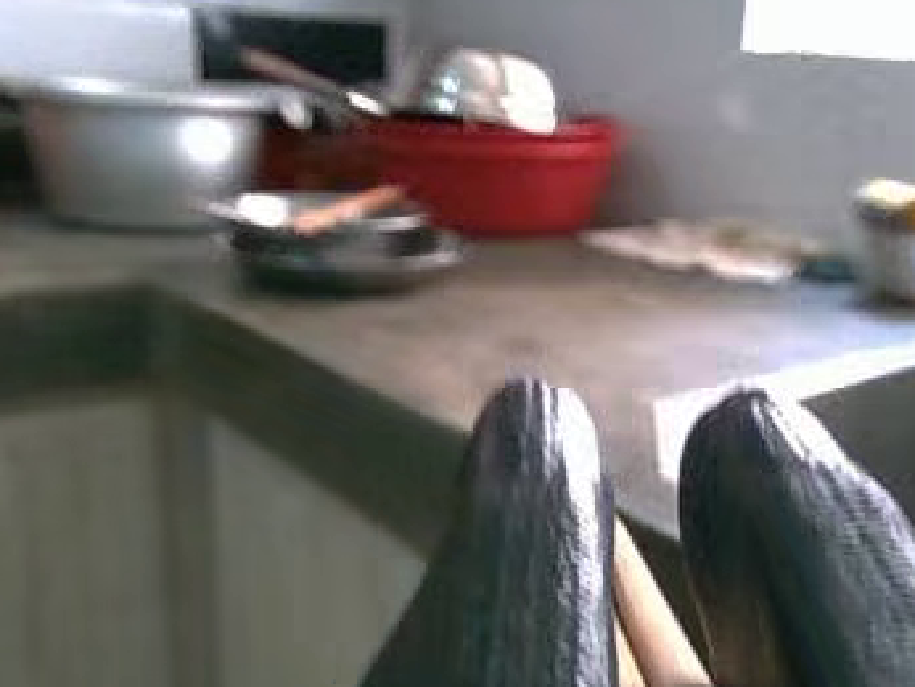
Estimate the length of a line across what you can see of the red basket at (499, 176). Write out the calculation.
Actual size ≈ 21.5 cm
Endpoints: (382, 178), (607, 175)
Size in pixels = √((607 - 382)² + (178 - 175)²) = 225 px
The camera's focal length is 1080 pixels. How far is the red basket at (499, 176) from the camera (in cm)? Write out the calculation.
Depth = focal length · actual size / size in pixels = 1080 · 21.5 / 225 = 103.2 cm
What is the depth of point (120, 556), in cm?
81.2
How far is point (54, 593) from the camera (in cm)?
78.6
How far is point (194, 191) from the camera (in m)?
0.95
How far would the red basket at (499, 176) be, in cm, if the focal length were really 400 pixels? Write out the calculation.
Depth = focal length · actual size / size in pixels = 400 · 21.5 / 225 = 38.2 cm
